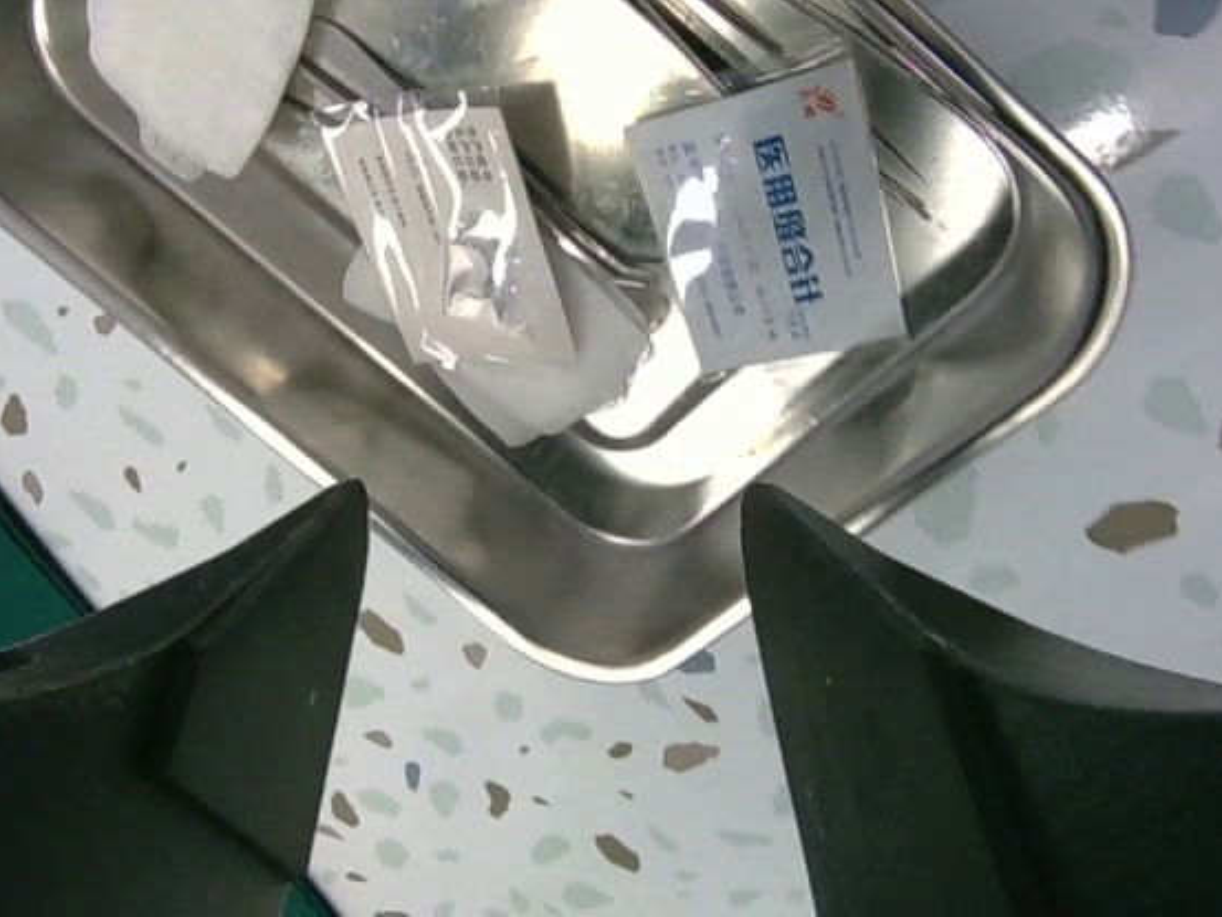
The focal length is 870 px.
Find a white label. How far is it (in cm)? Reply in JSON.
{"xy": [761, 188], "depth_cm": 18.2}
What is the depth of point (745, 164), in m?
0.180
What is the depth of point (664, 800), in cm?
29.2
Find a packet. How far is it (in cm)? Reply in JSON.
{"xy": [427, 166], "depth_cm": 19.1}
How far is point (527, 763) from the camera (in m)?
0.303
